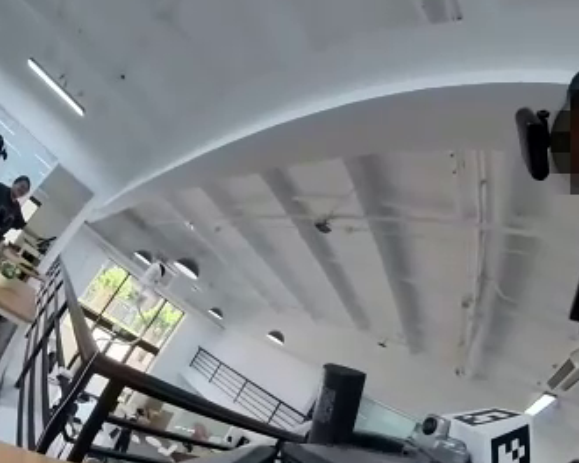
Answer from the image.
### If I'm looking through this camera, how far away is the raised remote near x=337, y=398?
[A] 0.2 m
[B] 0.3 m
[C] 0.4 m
A

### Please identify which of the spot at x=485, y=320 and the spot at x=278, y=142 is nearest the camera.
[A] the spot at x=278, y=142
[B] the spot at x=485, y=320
A

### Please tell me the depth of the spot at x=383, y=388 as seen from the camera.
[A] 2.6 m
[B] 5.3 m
B

